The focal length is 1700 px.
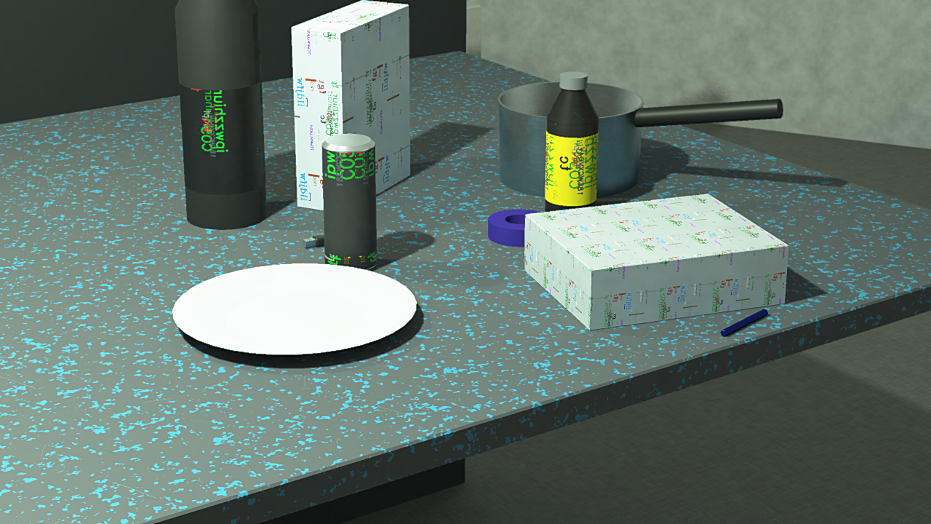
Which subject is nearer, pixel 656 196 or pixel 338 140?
pixel 338 140

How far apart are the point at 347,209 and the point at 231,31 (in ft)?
0.789

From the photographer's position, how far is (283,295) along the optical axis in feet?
5.413

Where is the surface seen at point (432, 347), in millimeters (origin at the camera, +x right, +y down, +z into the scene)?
(-30, 77, 1543)

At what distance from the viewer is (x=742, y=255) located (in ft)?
5.279

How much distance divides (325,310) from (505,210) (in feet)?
1.008

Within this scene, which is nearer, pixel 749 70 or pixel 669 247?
pixel 669 247

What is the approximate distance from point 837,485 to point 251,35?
1.522m

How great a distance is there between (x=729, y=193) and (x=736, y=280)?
0.364m

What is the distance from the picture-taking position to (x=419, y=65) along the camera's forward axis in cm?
253.8

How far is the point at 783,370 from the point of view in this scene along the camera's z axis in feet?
10.942

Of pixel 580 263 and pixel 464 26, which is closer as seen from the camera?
pixel 580 263

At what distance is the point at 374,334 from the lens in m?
1.536

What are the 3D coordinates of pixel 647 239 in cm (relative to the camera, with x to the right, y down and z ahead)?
(17.5, -2.2, 163.8)

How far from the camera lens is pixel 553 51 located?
16.822 ft

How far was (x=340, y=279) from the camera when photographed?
167.2 cm

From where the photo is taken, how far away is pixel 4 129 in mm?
2209
